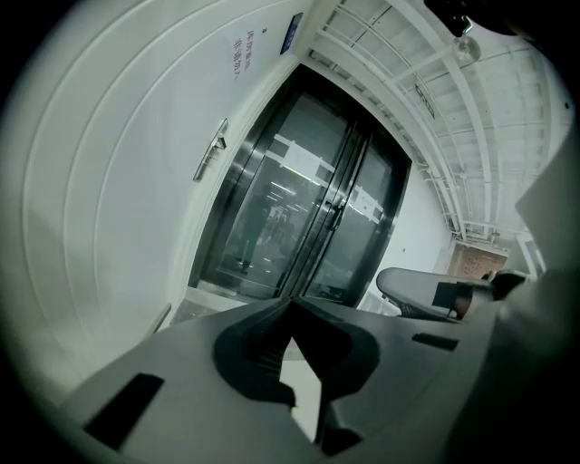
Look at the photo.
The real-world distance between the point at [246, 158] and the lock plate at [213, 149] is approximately 44.5cm.
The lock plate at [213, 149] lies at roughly 57.0cm from the camera.
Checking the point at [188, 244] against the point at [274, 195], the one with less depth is the point at [188, 244].
